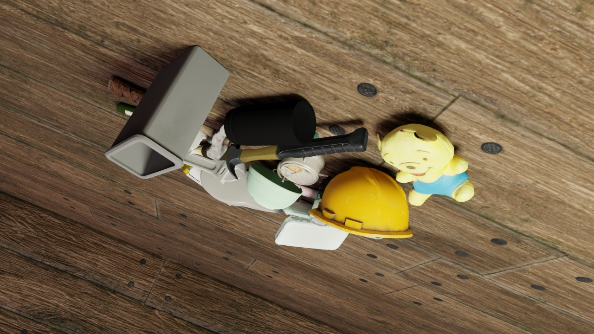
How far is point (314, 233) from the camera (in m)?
1.120
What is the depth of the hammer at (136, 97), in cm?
99.7
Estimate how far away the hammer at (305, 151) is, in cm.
88.1
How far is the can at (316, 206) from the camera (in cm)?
109.9
